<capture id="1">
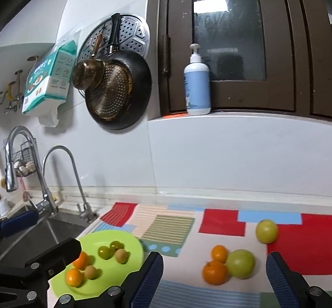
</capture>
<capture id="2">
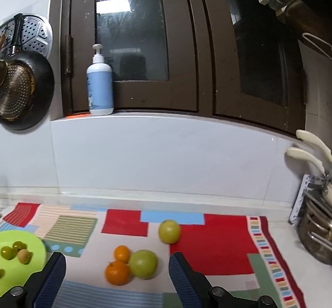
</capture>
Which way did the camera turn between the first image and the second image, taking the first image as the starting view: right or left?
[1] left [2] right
2
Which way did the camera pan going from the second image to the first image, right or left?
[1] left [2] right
1
